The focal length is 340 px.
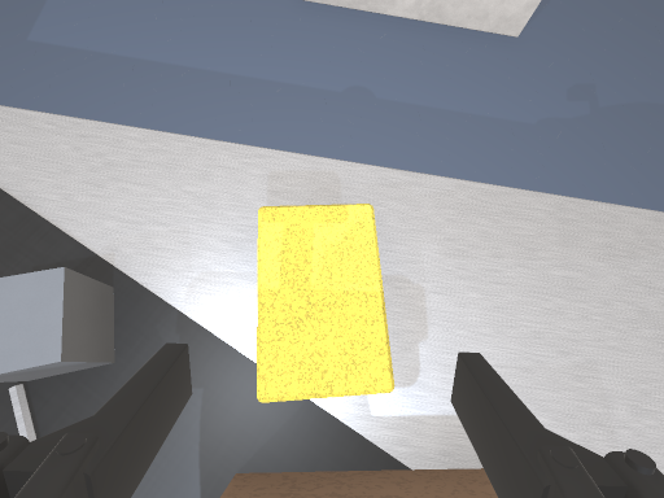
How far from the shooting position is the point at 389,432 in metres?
0.19

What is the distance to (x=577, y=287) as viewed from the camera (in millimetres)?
232

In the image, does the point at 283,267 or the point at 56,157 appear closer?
the point at 283,267

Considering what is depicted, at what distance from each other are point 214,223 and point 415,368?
16.1 cm

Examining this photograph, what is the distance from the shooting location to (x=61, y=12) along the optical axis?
1.17m

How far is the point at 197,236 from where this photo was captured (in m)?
0.22

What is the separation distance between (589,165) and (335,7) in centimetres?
107.3

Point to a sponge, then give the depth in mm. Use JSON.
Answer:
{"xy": [320, 304], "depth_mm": 173}

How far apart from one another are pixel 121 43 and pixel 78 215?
1267 mm

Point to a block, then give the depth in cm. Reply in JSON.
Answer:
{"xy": [53, 324], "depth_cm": 15.5}

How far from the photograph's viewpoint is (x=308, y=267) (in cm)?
17.9

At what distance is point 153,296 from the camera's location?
8.15 inches

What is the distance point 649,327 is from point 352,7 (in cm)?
143.2

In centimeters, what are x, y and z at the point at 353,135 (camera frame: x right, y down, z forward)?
(6.9, -36.7, 108.7)

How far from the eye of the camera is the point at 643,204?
3.551 ft

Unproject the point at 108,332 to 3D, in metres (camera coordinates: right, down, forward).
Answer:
(-0.128, 0.048, 0.192)

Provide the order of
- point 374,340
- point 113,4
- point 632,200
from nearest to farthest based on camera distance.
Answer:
point 374,340 < point 632,200 < point 113,4

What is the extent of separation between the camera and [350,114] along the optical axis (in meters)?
1.11

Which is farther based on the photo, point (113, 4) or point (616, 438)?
point (113, 4)
